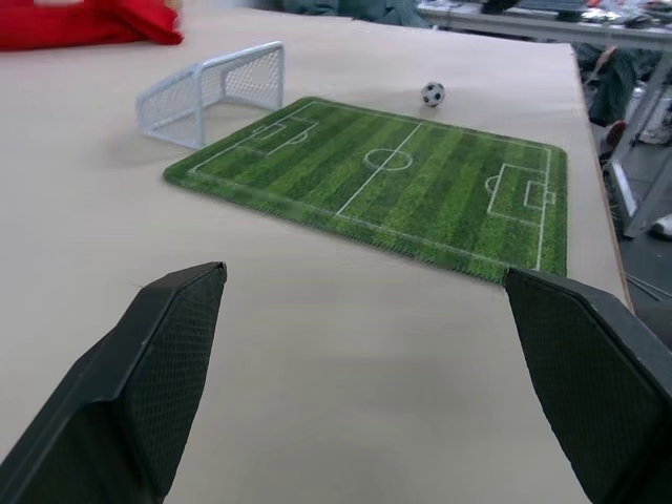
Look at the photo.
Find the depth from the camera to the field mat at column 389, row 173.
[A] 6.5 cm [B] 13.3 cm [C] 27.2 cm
C
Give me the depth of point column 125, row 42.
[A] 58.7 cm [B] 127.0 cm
A
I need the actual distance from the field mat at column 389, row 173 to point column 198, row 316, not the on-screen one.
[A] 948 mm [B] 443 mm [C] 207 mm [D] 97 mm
C
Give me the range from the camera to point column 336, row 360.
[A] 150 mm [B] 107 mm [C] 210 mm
A
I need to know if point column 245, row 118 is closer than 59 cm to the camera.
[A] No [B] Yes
B
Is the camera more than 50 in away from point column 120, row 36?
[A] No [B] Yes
A
